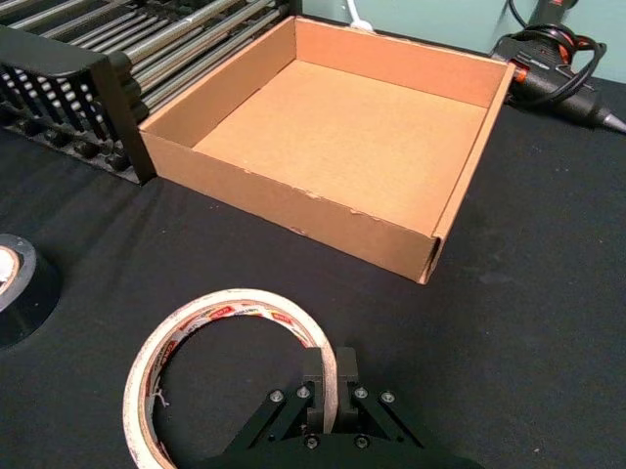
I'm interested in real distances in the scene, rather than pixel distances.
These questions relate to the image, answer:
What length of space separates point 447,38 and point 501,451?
1.274 feet

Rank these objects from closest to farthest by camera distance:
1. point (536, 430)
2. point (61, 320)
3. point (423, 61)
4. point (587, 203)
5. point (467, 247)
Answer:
1. point (536, 430)
2. point (61, 320)
3. point (467, 247)
4. point (587, 203)
5. point (423, 61)

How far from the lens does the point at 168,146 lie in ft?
0.784

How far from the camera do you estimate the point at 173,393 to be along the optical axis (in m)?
0.178

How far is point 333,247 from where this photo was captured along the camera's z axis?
9.08 inches

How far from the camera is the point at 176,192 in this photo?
262 millimetres

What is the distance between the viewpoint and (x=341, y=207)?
0.201 metres

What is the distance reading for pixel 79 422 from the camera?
17.0 cm

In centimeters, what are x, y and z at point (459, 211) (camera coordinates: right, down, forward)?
(9.3, -1.9, 24.8)

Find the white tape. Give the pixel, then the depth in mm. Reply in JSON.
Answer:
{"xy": [230, 364], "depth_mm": 186}

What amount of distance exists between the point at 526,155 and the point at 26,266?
0.325 meters

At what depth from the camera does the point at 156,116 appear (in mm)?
250

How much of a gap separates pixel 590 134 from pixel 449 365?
0.778 ft

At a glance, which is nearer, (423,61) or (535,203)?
(535,203)

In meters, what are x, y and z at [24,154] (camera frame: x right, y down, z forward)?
(-0.222, -0.065, 0.291)

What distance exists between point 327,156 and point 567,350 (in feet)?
0.619

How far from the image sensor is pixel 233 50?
0.308 m

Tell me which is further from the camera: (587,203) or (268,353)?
(587,203)
